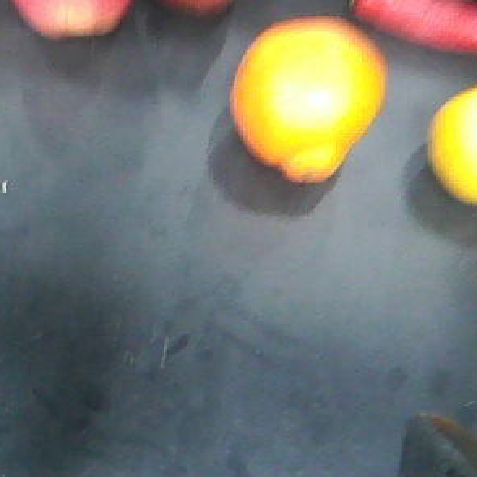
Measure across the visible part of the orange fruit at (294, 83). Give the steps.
Real span ~ 8.9 cm
Edge pixels: (247, 53), (365, 130)
Span in the image = sqrt((365 - 247)**2 + (130 - 53)**2) = 141 px
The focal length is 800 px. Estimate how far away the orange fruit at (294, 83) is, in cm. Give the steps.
Depth = focal length * real span / span in the image = 800 * 8.9 / 141 = 50.5 cm
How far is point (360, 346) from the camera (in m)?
0.503
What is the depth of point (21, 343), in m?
0.485
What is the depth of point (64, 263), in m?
0.511
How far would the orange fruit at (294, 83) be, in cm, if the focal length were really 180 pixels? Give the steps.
Depth = focal length * real span / span in the image = 180 * 8.9 / 141 = 11.4 cm
